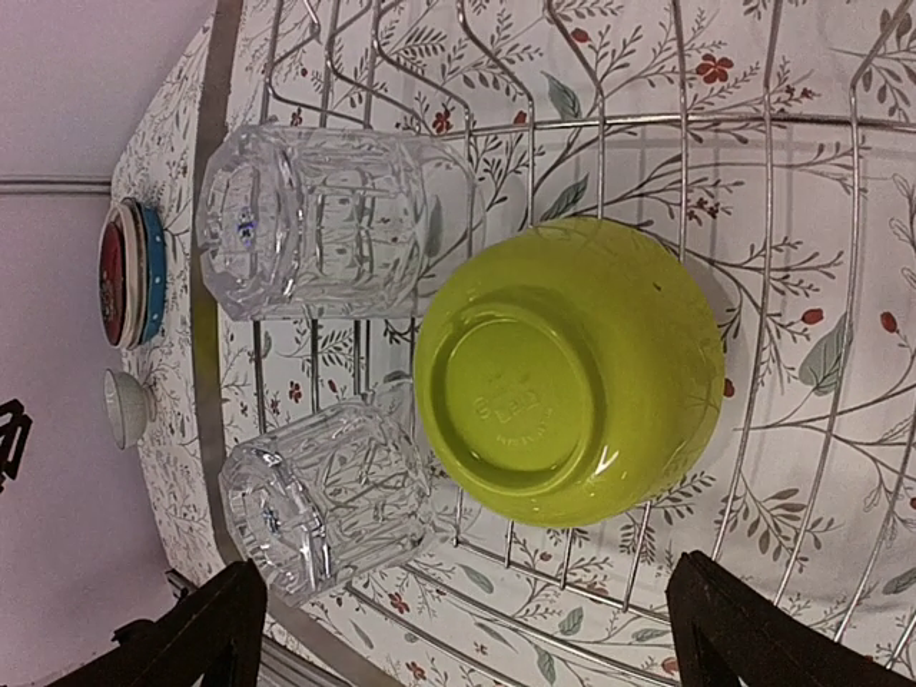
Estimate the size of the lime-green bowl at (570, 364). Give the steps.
Real size ≈ 8.9 cm
Edge pixels: (510, 239), (628, 508)
Apparent size = √((628 − 510)² + (508 − 239)²) = 294 px
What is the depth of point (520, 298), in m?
0.134
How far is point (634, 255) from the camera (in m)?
0.139
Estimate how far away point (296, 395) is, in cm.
34.2
